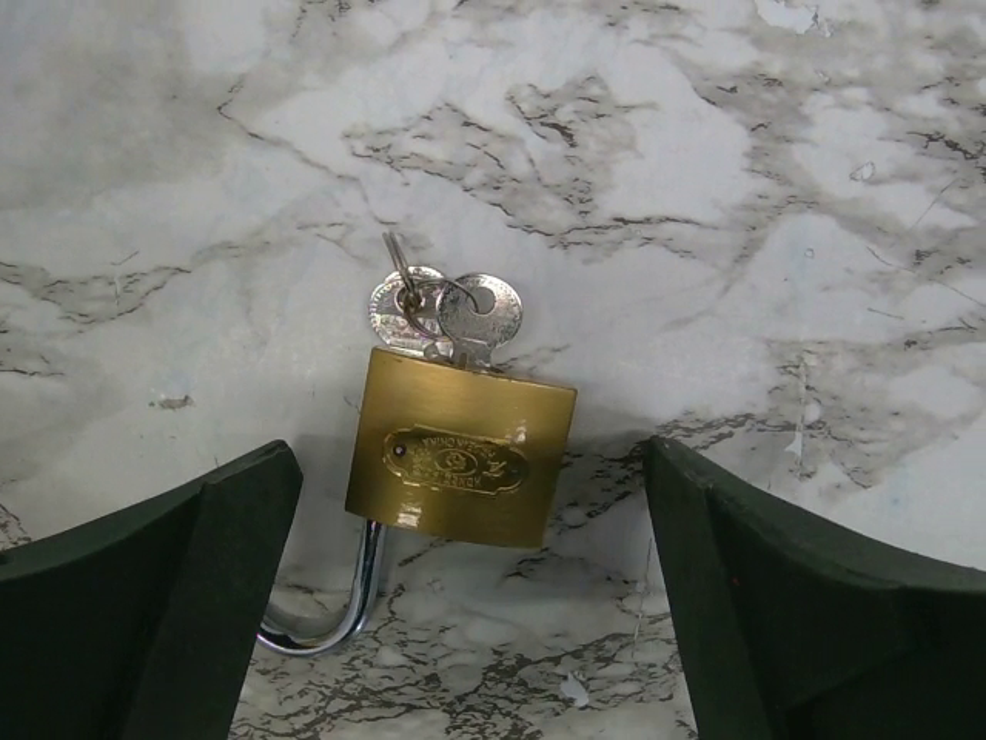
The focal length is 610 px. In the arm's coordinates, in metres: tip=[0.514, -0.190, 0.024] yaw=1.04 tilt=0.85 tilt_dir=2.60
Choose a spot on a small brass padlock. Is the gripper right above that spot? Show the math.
Small brass padlock: pixel (459, 447)
Where the gripper would land: (469, 453)
Offset right in the picture ≈ -0.002 m
Offset up in the picture ≈ 0.003 m
Picture right, in the arm's axes = (cos(yaw), sin(yaw)) = (cos(1.04), sin(1.04)) = (0.506, 0.862)
Picture up, in the arm's axes = (-sin(yaw), cos(yaw)) = (-0.862, 0.506)
Move = offset right × picture right + offset up × picture up = -0.002 × (0.506, 0.862) + 0.003 × (-0.862, 0.506) = (-0.004, 0.000) m
Goal = tip + move = (0.514, -0.190) + (-0.004, 0.000) = (0.510, -0.190) m
Length of the move = √((-0.004)² + 0.000²) = 0.004 m
Lined up (within 0.02 m)? 0.004 < 0.02, so yes
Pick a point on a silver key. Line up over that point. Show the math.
Silver key: pixel (478, 332)
Where the gripper would land: (469, 453)
Offset right in the picture ≈ 0.003 m
Offset up in the picture ≈ 0.029 m
Picture right, in the arm's axes = (cos(yaw), sin(yaw)) = (cos(1.04), sin(1.04)) = (0.506, 0.862)
Picture up, in the arm's axes = (-sin(yaw), cos(yaw)) = (-0.862, 0.506)
Move = offset right × picture right + offset up × picture up = 0.003 × (0.506, 0.862) + 0.029 × (-0.862, 0.506) = (-0.023, 0.017) m
Goal = tip + move = (0.514, -0.190) + (-0.023, 0.017) = (0.491, -0.173) m
Length of the move = √((-0.023)² + 0.017²) = 0.029 m
Lined up to begin with (within 0.02 m)? 0.029 ≥ 0.02, so no
